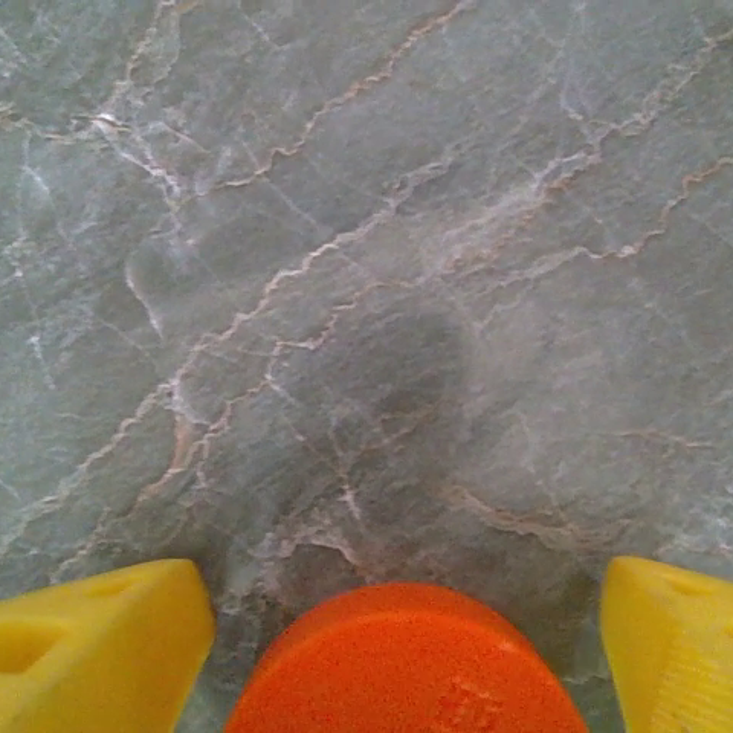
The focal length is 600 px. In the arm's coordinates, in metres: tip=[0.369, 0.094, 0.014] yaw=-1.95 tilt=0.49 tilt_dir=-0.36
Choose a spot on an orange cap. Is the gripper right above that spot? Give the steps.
Orange cap: pixel (406, 665)
Where the gripper would land: (396, 586)
Error right in the picture ≈ 0.001 m
Error up in the picture ≈ -0.003 m
Picture right, in the arm's axes = (cos(yaw), sin(yaw)) = (cos(-1.95), sin(-1.95)) = (-0.370, -0.929)
Picture up, in the arm's axes = (-sin(yaw), cos(yaw)) = (0.929, -0.370)
Move = error right × picture right + error up × picture up = 0.001 × (-0.370, -0.929) + (-0.003) × (0.929, -0.370) = (-0.003, 0.000) m
Target = tip + move = (0.369, 0.094) + (-0.003, 0.000) = (0.366, 0.094) m
Distance to move = √((-0.003)² + 0.000²) = 0.003 m
Lined up (within 0.02 m)? 0.003 < 0.02, so yes
